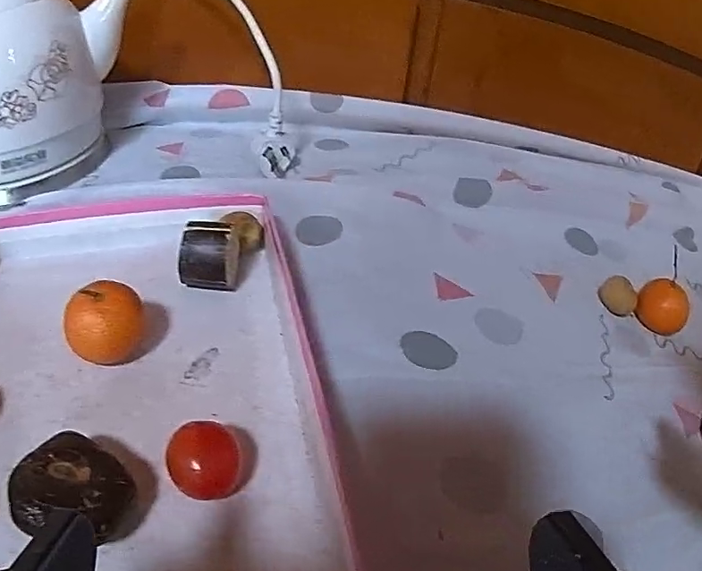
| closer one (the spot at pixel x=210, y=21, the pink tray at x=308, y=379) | pink tray at x=308, y=379 |
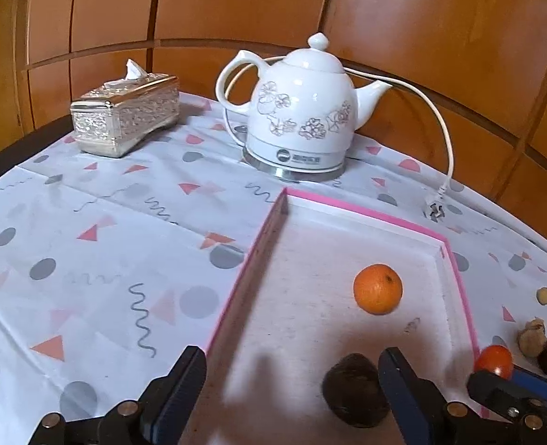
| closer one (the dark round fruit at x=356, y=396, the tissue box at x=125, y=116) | dark round fruit |
